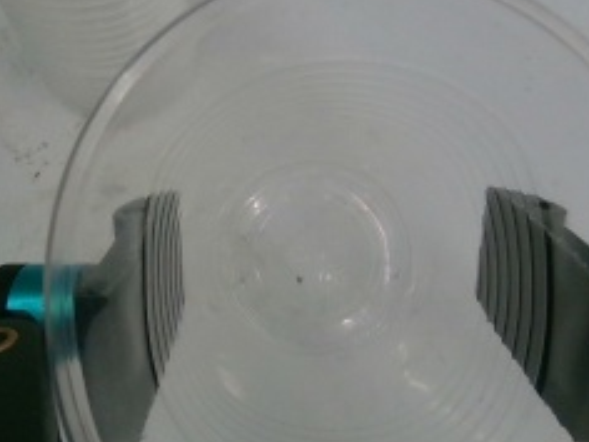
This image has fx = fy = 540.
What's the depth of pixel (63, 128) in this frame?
22.3cm

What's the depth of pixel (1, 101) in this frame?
22.5cm

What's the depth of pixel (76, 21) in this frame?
17.4cm

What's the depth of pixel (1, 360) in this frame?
6.2cm

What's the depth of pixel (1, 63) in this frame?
23.2cm

